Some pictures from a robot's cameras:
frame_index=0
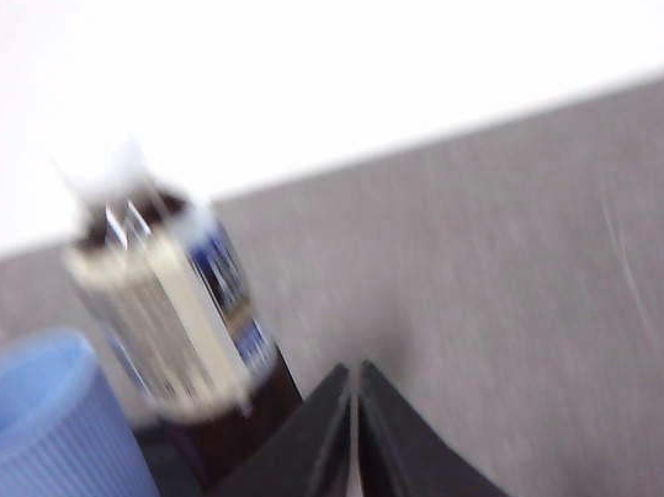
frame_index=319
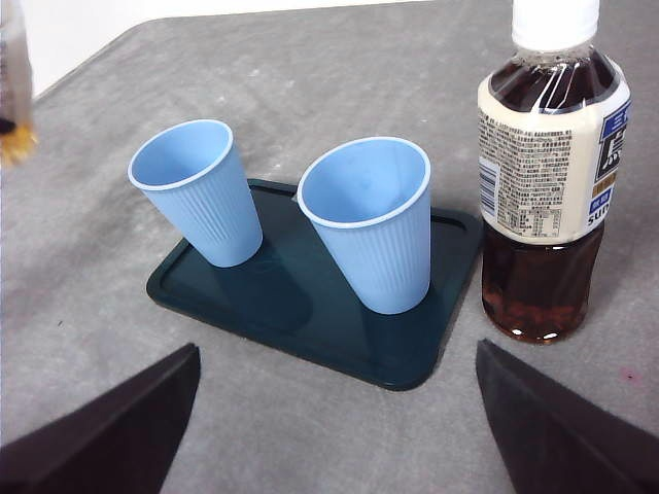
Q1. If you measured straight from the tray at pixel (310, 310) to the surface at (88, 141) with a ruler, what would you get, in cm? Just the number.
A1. 47.0

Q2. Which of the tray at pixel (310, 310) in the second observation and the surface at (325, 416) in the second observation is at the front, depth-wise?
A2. surface at (325, 416) in the second observation

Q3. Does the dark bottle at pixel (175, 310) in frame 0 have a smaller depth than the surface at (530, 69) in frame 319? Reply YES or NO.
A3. NO

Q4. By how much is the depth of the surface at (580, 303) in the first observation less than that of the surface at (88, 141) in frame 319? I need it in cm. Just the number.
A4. 28.5

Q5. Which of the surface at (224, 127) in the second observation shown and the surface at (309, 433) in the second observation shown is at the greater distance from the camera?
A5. surface at (224, 127) in the second observation shown

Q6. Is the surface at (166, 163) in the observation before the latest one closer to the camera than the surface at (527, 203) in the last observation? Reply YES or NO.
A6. NO

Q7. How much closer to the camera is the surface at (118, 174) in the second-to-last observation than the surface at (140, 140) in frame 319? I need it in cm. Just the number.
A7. 39.8

